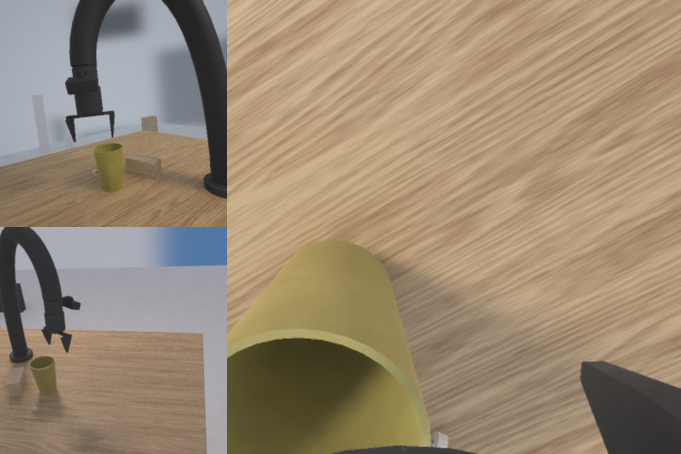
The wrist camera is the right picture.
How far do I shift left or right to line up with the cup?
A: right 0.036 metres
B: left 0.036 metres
B
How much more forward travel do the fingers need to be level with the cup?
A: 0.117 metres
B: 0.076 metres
A
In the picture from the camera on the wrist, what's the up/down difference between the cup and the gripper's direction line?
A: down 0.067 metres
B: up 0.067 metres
A
